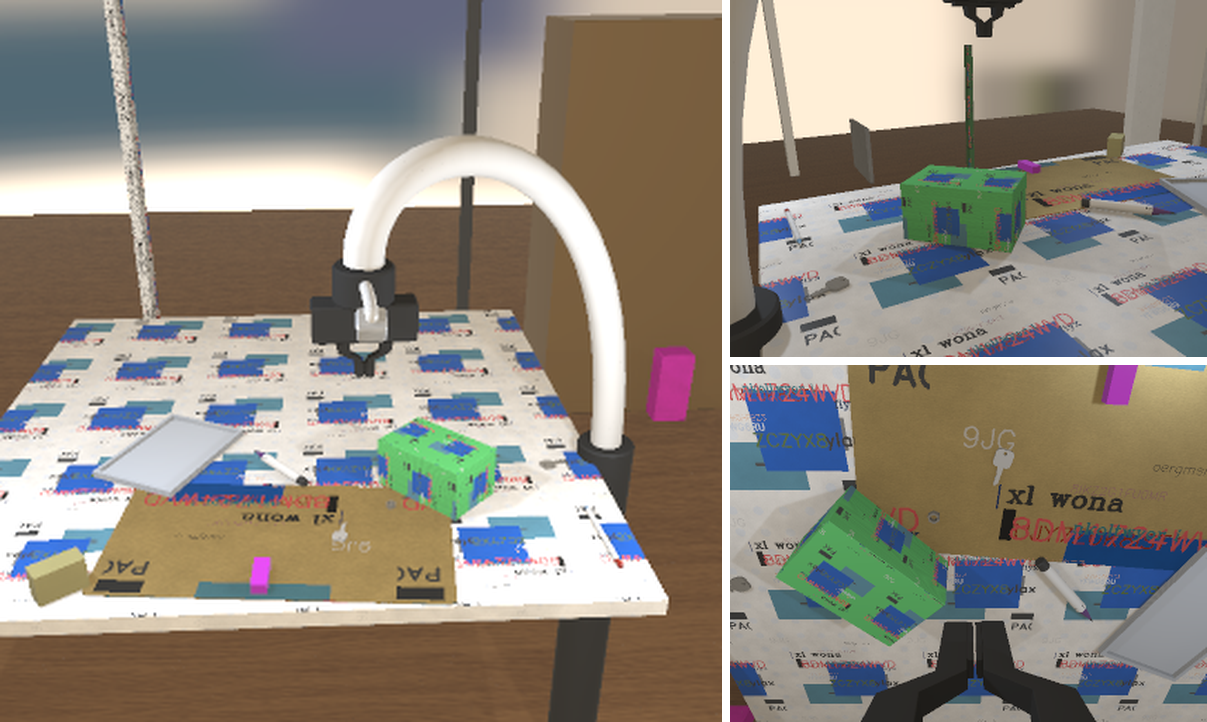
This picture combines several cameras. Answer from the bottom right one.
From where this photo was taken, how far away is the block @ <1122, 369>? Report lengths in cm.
31.8cm

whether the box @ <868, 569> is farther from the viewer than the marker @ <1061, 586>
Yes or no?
No

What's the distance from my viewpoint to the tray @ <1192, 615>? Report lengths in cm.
50.9cm

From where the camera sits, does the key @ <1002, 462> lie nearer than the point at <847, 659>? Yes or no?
Yes

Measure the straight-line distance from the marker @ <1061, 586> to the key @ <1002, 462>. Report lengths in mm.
182mm

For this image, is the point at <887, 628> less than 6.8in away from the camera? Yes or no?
No

